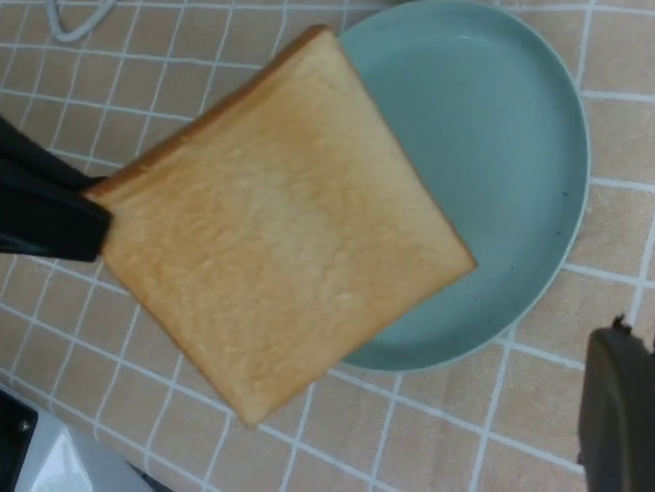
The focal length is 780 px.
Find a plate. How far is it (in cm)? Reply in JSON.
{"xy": [467, 78], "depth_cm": 39.0}
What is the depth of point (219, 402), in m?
0.435
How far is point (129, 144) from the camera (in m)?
0.537
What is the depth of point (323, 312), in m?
0.290
